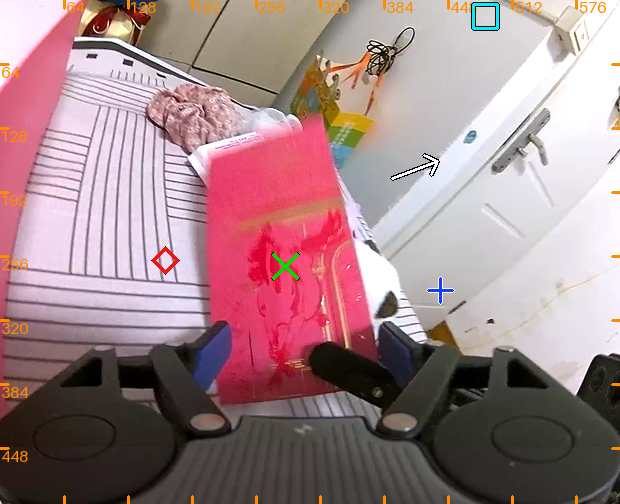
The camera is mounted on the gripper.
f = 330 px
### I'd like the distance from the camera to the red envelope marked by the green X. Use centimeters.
~18.4 cm

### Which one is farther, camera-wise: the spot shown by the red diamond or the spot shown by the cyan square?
the spot shown by the cyan square

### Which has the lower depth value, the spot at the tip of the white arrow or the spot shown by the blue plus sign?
the spot at the tip of the white arrow

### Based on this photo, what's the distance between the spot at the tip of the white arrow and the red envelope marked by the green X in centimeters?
~57.8 cm

